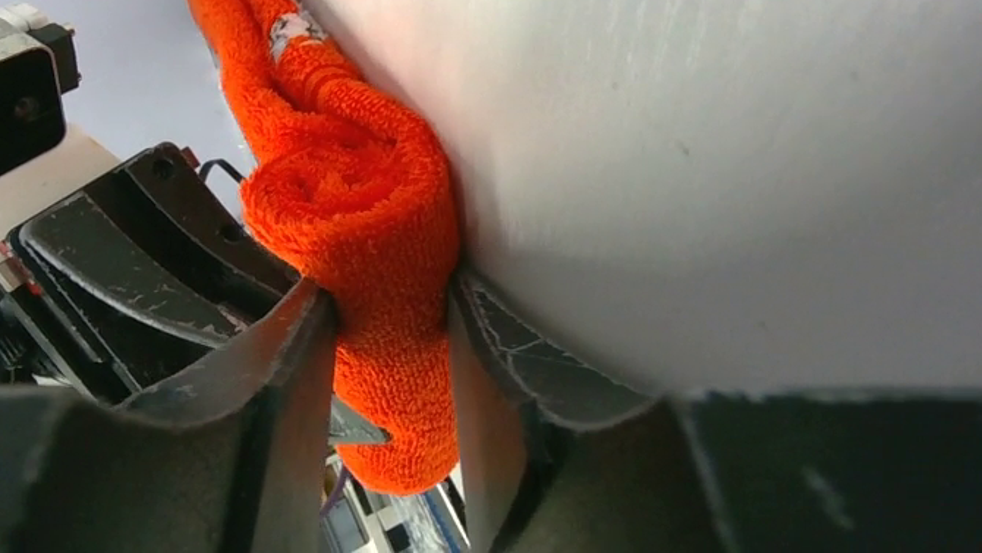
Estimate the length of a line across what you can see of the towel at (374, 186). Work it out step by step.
Actual span ~ 4.2 cm
Edge pixels: (255, 236), (444, 158)
Span in pixels = sqrt((444 - 255)**2 + (236 - 158)**2) = 204 px
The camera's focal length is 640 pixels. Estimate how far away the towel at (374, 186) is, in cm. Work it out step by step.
Depth = focal length * actual span / span in pixels = 640 * 4.2 / 204 = 13.2 cm
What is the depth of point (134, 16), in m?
0.638
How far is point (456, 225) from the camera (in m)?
0.132
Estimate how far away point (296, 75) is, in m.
0.162
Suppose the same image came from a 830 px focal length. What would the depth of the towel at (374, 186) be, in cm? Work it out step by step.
Depth = focal length * actual span / span in pixels = 830 * 4.2 / 204 = 17.1 cm
